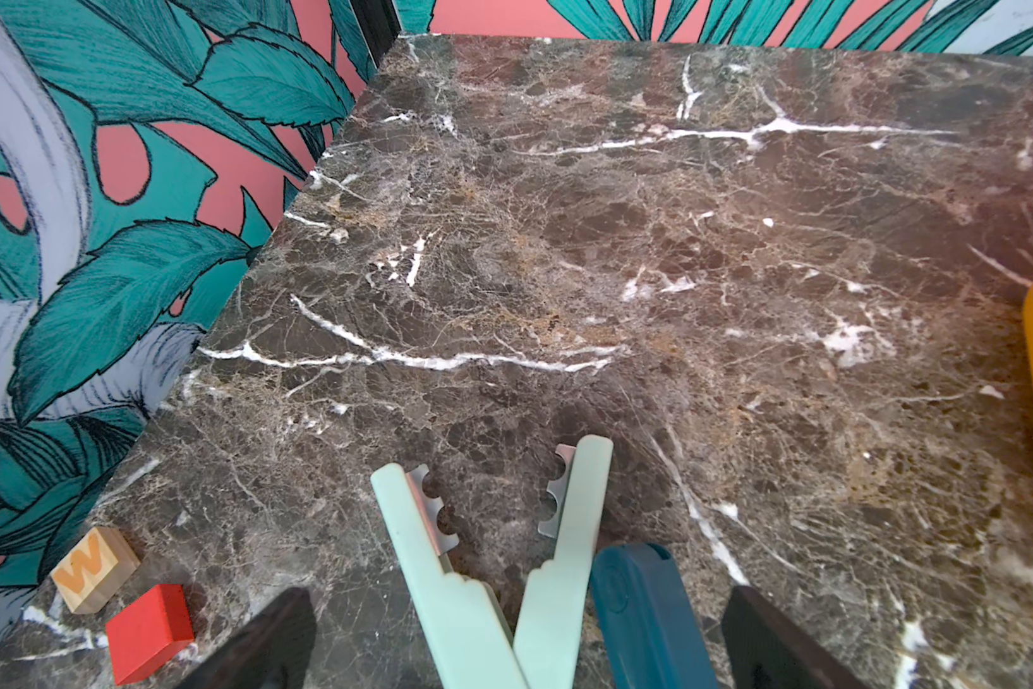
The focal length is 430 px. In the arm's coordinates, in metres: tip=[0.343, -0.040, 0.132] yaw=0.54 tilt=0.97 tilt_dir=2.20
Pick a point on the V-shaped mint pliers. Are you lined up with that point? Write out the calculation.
V-shaped mint pliers: pixel (488, 609)
Where the gripper would land if lowered vertically: (542, 609)
Error right in the image ≈ -0.023 m
Error up in the image ≈ 0.000 m
Image right, in the arm's axes = (cos(yaw), sin(yaw)) = (cos(0.54), sin(0.54)) = (0.858, 0.514)
Image up, in the arm's axes = (-sin(yaw), cos(yaw)) = (-0.514, 0.858)
Move = error right · image right + error up · image up = -0.023 · (0.858, 0.514) + 0.000 · (-0.514, 0.858) = (-0.020, -0.012) m
New position = tip + move = (0.343, -0.040) + (-0.020, -0.012) = (0.323, -0.052) m
Distance to move = √((-0.020)² + (-0.012)²) = 0.023 m
Lined up (within 0.02 m)? 0.023 ≥ 0.02, so no
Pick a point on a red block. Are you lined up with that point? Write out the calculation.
Red block: pixel (148, 629)
Where the gripper would land if lowered vertically: (542, 609)
Error right in the image ≈ -0.195 m
Error up in the image ≈ -0.009 m
Image right, in the arm's axes = (cos(yaw), sin(yaw)) = (cos(0.54), sin(0.54)) = (0.858, 0.514)
Image up, in the arm's axes = (-sin(yaw), cos(yaw)) = (-0.514, 0.858)
Move = error right · image right + error up · image up = -0.195 · (0.858, 0.514) + (-0.009) · (-0.514, 0.858) = (-0.163, -0.108) m
New position = tip + move = (0.343, -0.040) + (-0.163, -0.108) = (0.180, -0.148) m
Distance to move = √((-0.163)² + (-0.108)²) = 0.196 m
Lined up (within 0.02 m)? 0.196 ≥ 0.02, so no
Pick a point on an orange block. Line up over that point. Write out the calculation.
Orange block: pixel (94, 569)
Where the gripper would land if lowered vertically: (542, 609)
Error right in the image ≈ -0.240 m
Error up in the image ≈ 0.017 m
Image right, in the arm's axes = (cos(yaw), sin(yaw)) = (cos(0.54), sin(0.54)) = (0.858, 0.514)
Image up, in the arm's axes = (-sin(yaw), cos(yaw)) = (-0.514, 0.858)
Move = error right · image right + error up · image up = -0.240 · (0.858, 0.514) + 0.017 · (-0.514, 0.858) = (-0.215, -0.109) m
New position = tip + move = (0.343, -0.040) + (-0.215, -0.109) = (0.128, -0.149) m
Distance to move = √((-0.215)² + (-0.109)²) = 0.241 m
Lined up to begin with (within 0.02 m)? 0.241 ≥ 0.02, so no
